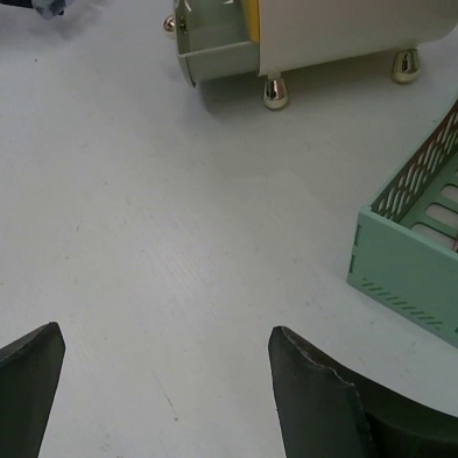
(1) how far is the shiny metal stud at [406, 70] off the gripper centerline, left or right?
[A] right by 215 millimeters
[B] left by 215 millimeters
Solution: [A] right by 215 millimeters
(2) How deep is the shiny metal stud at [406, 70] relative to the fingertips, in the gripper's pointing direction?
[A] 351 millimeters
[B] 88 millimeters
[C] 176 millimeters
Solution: [A] 351 millimeters
